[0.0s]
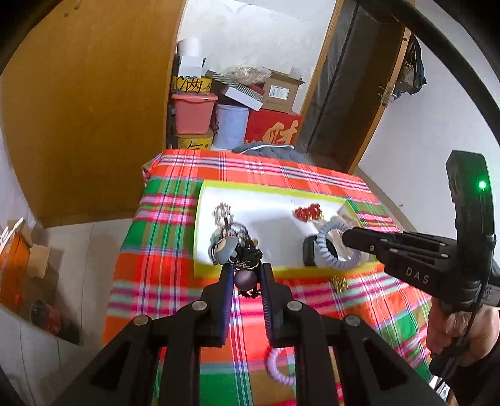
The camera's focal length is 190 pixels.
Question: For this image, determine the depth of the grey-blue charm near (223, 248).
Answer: Approximately 0.123 m.

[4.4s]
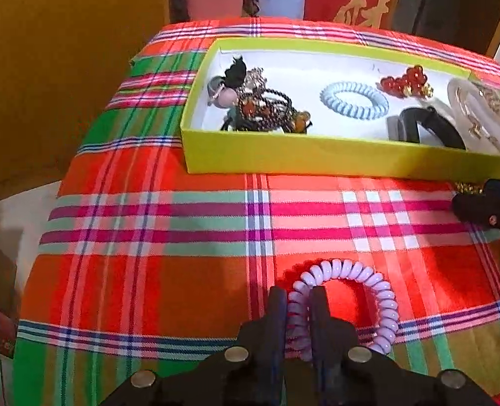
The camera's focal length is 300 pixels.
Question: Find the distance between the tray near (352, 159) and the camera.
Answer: Approximately 0.173 m.

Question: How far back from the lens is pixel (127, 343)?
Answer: Approximately 0.125 m.

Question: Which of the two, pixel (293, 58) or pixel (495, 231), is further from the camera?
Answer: Pixel (293, 58).

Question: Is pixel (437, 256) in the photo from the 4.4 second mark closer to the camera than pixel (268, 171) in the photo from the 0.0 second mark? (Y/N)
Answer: Y.

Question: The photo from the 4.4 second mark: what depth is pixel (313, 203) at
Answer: Approximately 0.173 m.

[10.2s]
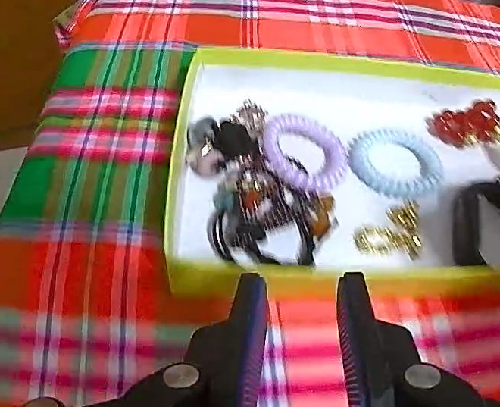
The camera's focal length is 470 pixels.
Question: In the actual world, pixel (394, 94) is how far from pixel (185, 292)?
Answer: Approximately 0.193 m.

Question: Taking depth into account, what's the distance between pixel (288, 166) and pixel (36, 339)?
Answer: Approximately 0.153 m.

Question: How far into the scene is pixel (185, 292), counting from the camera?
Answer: Approximately 0.210 m.

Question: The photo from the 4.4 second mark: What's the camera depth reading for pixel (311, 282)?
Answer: Approximately 0.131 m.

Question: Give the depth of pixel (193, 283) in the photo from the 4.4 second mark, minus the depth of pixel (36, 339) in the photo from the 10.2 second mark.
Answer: -0.049 m.

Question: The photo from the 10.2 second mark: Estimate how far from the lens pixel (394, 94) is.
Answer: Approximately 0.299 m.

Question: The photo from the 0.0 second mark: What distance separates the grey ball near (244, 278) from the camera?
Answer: Approximately 0.112 m.

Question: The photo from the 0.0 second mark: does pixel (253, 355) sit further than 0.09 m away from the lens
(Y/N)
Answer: Y.

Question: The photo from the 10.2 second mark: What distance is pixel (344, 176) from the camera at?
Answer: Approximately 0.261 m.

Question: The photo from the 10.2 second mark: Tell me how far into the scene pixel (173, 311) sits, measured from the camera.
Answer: Approximately 0.208 m.

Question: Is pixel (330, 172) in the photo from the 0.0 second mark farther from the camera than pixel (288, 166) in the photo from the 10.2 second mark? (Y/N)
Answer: Y.

